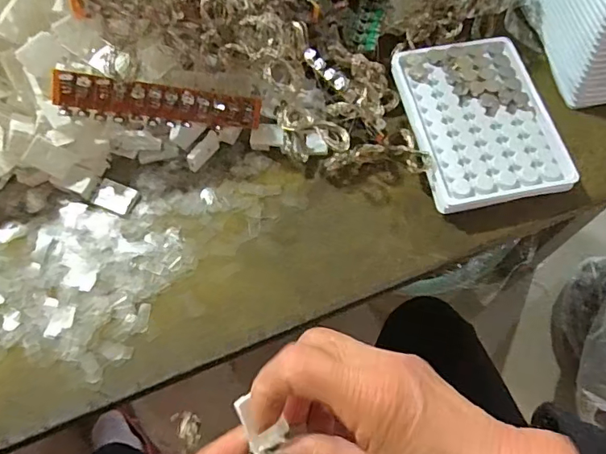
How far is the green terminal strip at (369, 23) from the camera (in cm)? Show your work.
Edge pixels: (372, 2), (362, 52)
Actual span ≈ 3.9 cm
Span in the image = sqrt((372 - 362)^2 + (52 - 2)^2) = 51 px
Focal length ≈ 490 px
Distance from the camera = focal length * actual span / span in the image = 490 * 3.9 / 51 = 37.5 cm
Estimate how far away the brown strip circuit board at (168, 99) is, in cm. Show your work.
Edge pixels: (50, 89), (260, 119)
Actual span ≈ 13.6 cm
Span in the image = sqrt((260 - 50)^2 + (119 - 89)^2) = 212 px
Distance from the camera = focal length * actual span / span in the image = 490 * 13.6 / 212 = 31.4 cm
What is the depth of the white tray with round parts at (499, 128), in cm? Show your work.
Edge pixels: (459, 42), (512, 201)
Actual span ≈ 12.0 cm
Span in the image = sqrt((512 - 459)^2 + (201 - 42)^2) = 168 px
Distance from the camera = focal length * actual span / span in the image = 490 * 12.0 / 168 = 35.0 cm
